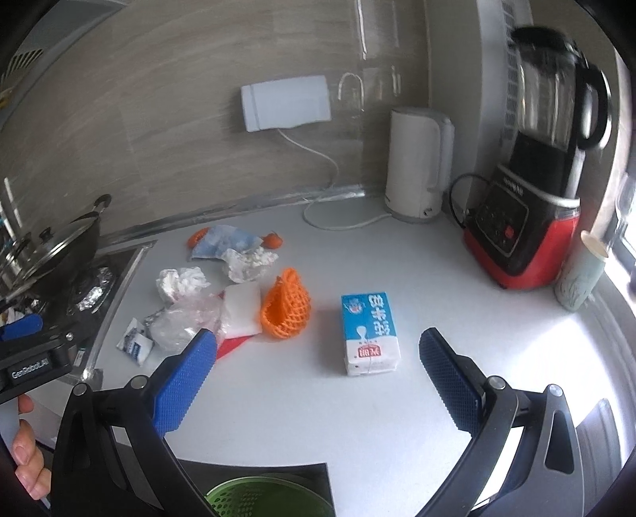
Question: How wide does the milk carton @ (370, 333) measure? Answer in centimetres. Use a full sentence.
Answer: The real-world width of the milk carton @ (370, 333) is close to 6.5 centimetres.

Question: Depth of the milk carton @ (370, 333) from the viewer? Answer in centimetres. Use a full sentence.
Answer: The distance from the camera to the milk carton @ (370, 333) comes out to 28.3 centimetres.

